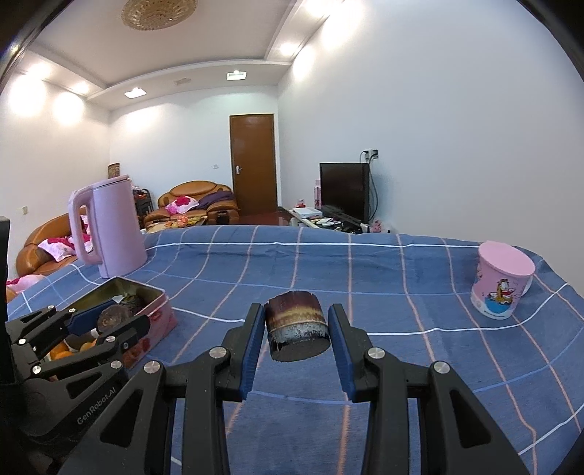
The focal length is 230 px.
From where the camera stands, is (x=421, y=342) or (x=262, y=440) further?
(x=421, y=342)

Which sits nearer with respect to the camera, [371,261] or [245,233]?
[371,261]

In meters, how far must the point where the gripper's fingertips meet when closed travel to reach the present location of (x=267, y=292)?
0.205

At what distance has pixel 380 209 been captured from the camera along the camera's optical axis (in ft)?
5.148

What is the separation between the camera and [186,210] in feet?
10.079

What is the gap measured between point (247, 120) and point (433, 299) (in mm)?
4493

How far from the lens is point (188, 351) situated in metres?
0.211

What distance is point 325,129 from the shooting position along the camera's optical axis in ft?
7.143

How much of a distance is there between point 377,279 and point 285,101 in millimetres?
3993

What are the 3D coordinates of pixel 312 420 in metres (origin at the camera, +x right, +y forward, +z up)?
(0.014, 0.141, -0.133)

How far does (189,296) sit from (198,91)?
4639mm

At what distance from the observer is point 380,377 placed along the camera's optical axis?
6.2cm

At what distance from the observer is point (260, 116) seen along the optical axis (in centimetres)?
381.4

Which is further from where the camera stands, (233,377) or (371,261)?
(371,261)

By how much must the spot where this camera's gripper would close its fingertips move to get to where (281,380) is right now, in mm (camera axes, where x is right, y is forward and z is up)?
(-13, 54, -82)

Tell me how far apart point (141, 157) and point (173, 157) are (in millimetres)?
695

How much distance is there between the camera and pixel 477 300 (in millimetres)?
241

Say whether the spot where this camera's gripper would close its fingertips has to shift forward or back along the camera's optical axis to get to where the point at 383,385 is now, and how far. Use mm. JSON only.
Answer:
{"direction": "back", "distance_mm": 72}

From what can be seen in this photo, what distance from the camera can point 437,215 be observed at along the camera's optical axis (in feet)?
3.481

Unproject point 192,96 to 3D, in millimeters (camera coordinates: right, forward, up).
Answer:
(-1965, 3246, 2993)

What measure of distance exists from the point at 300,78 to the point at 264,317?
3.434 metres

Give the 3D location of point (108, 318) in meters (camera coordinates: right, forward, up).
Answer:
(-0.148, 0.127, -0.054)

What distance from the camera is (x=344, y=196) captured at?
176.6 cm

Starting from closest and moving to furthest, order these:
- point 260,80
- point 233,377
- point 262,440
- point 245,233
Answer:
1. point 233,377
2. point 262,440
3. point 245,233
4. point 260,80

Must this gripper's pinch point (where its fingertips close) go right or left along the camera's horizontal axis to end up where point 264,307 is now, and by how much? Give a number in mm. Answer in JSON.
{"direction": "left", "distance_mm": 18}

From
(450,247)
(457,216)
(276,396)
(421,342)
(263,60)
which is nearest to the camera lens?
(276,396)

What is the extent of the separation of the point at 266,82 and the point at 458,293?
15.462 ft
